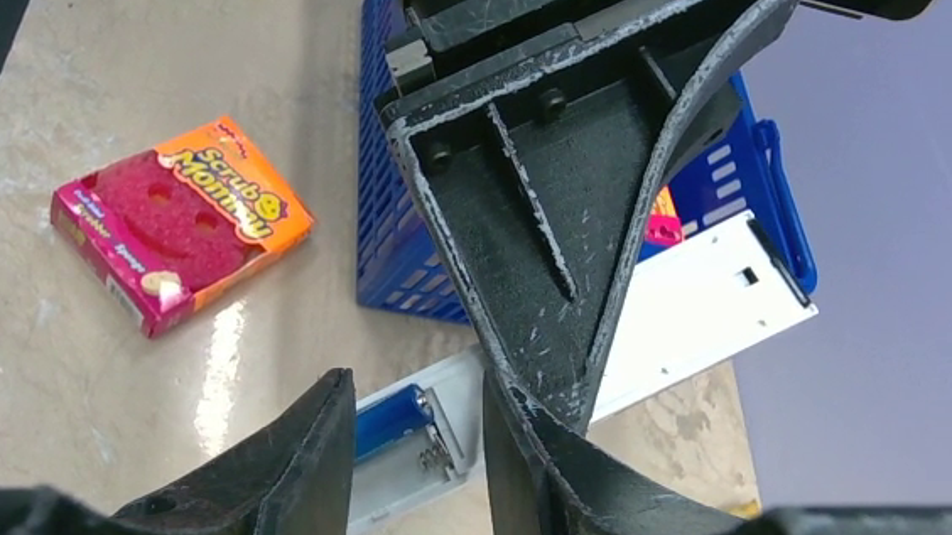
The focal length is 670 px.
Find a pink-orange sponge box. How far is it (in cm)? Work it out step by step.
Position in the image: (184, 216)
Opposite edges: (95, 270), (265, 160)
Span in the image = sqrt((265 - 95)^2 + (270 - 160)^2) = 202 px
Actual span: about 13.7 cm
Distance = focal length * actual span / span in the image = 670 * 13.7 / 202 = 45.4 cm
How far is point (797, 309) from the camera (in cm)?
15.2
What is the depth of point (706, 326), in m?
0.154
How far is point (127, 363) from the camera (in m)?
0.424
